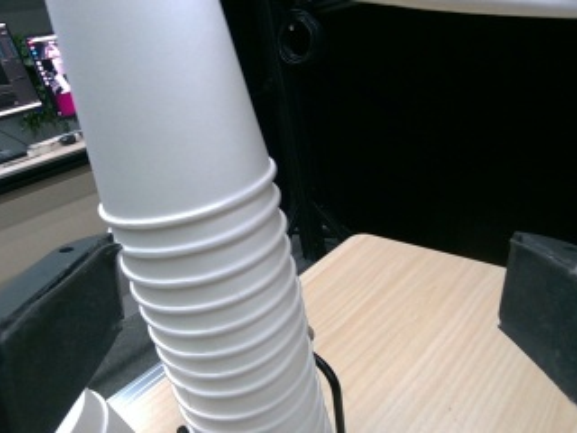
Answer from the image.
Input: Can you tell how far the surface at column 359, row 69 is from the camera?
a) 0.645 meters
b) 0.336 meters
c) 1.236 meters
Output: c
Input: What is the depth value of the surface at column 193, row 183?
a) 0.058 meters
b) 0.155 meters
c) 0.036 meters
d) 0.095 meters
Output: b
Input: Camera distance of the surface at column 119, row 152?
a) 0.280 meters
b) 0.151 meters
Output: b
Input: what depth is the surface at column 327, row 215 at
a) 2.744 meters
b) 1.596 meters
Output: b
Input: Say which is nearer to the lens: the surface at column 60, row 323 or the surface at column 105, row 210.
a) the surface at column 60, row 323
b) the surface at column 105, row 210
Output: a
Input: Is it more than 0.4 meters from the camera to the surface at column 154, row 156?
a) Yes
b) No
Output: b
